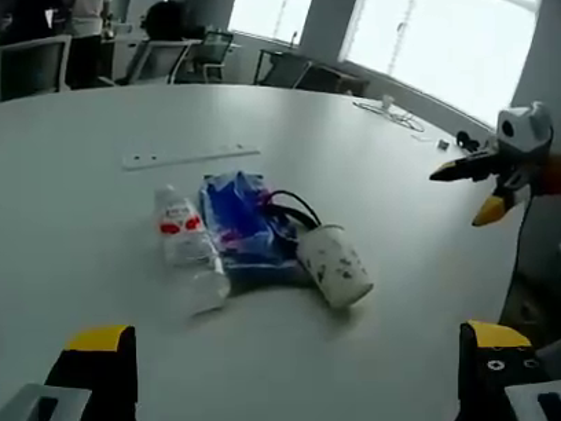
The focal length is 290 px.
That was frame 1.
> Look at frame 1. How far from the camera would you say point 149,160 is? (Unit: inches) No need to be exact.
19
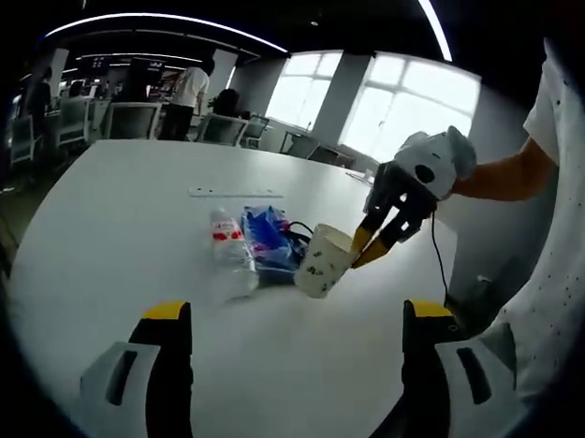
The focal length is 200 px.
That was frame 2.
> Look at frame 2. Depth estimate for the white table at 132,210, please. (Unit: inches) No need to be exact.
12
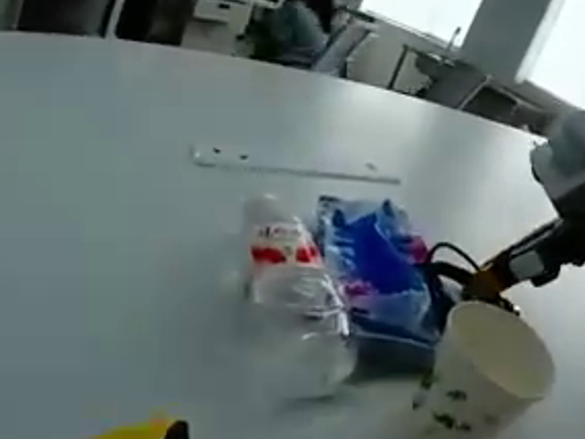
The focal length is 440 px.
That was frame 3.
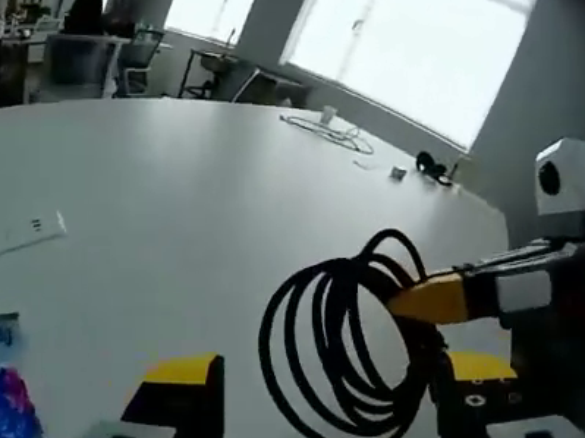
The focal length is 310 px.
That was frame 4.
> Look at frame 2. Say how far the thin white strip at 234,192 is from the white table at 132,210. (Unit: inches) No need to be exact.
11
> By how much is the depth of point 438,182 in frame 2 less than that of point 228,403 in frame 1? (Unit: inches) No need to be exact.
2
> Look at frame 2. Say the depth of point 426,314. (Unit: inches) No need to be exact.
3
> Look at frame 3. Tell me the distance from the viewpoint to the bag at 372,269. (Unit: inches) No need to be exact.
13
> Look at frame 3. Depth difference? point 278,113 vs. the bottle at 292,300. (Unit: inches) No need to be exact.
18
